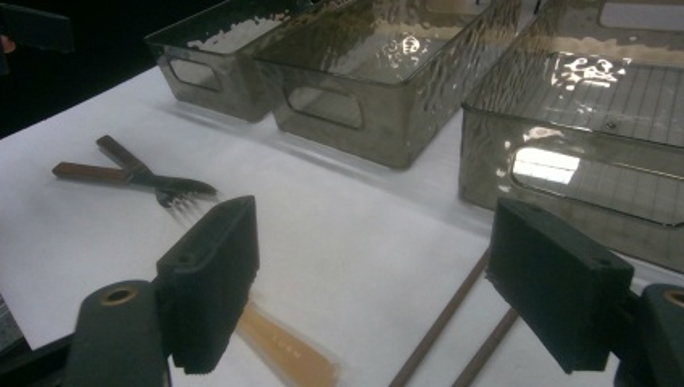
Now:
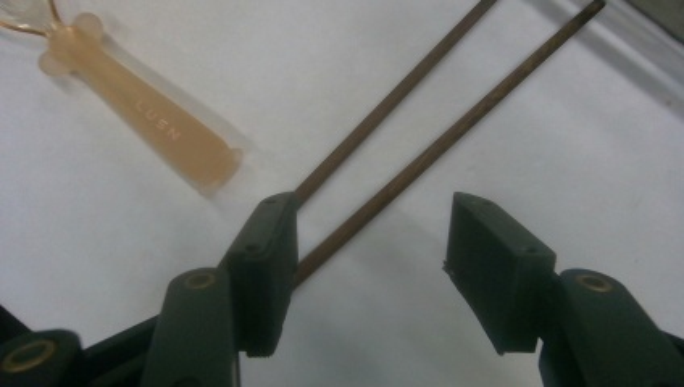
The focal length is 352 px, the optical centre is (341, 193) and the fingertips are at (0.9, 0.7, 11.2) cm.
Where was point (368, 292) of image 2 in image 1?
out of view
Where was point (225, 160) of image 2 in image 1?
[328, 373]
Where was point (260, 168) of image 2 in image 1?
[352, 382]
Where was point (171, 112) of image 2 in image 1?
[294, 342]
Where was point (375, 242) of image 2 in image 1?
out of view
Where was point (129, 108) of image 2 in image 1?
[268, 341]
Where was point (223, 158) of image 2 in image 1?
[327, 372]
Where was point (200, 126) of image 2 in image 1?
[313, 349]
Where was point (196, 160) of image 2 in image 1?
[309, 373]
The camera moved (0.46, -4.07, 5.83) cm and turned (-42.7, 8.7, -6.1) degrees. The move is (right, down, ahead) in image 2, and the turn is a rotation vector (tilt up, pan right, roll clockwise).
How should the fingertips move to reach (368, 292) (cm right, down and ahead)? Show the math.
In image 1: out of view, so can't triangulate
Estimated depth ≈ 13.2 cm
Right of the camera = (x − centre x) × depth / focal length = (368 − 341) × 13.2 / 352 = 1.0 cm
Down from the camera = (y − centre y) × depth / focal length = (292 − 193) × 13.2 / 352 = 3.7 cm
Offset = (right, down, depth) − fingertips = (1.0, 3.7, 13.2) − (0.9, 0.7, 11.2) = (0.1, 3.0, 2.0) cm
Is that point where the fingertips would close? no
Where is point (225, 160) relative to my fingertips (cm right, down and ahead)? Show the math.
In image 1: (328, 373)
Lens distortion: small
With the camera's turn undone = (328, 373) rotated by (42.7, -8.7, 6.1) degrees = (270, 90)
Parallax in y = 90 − 160 = -70 px
Pixels from centre = 90 − 193 = -103 px
Depth = (focal length × move down − pixels from centre × move ahead) / parallax = (352 × (-4.07) − (-103) × 5.83) / (-70) = (-1432.64 − (-600.49)) / (-70) = -832.15 / (-70) = 11.9 cm
Right of the camera = (x − centre x) × depth / focal length = (225 − 341) × 11.9 / 352 = -3.9 cm
Down from the camera = (y − centre y) × depth / focal length = (160 − 193) × 11.9 / 352 = -1.1 cm
Offset = (right, down, depth) − fingertips = (-3.9, -1.1, 11.9) − (0.9, 0.7, 11.2) = (-4.8, -1.8, 0.7) cm
Is that point where the fingertips would close? maybe
